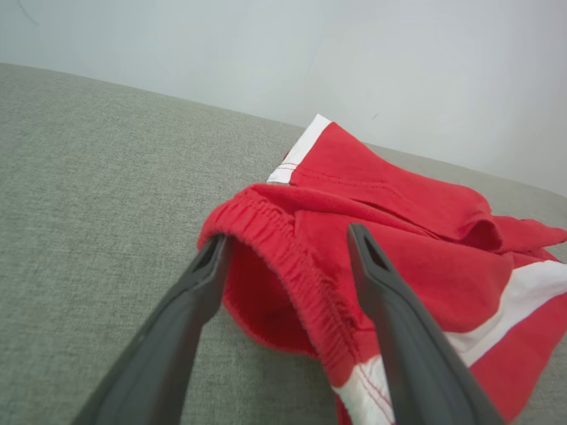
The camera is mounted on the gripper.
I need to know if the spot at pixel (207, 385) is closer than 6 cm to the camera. no
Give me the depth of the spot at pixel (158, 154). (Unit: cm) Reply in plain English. The camera is separated from the spot at pixel (158, 154) by 21.5 cm.
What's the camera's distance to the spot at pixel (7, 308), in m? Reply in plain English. The distance from the camera to the spot at pixel (7, 308) is 0.108 m.
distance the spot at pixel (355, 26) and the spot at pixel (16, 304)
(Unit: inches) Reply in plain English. The estimated distance from the spot at pixel (16, 304) to the spot at pixel (355, 26) is 21.0 in.
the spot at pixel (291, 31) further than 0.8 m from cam no
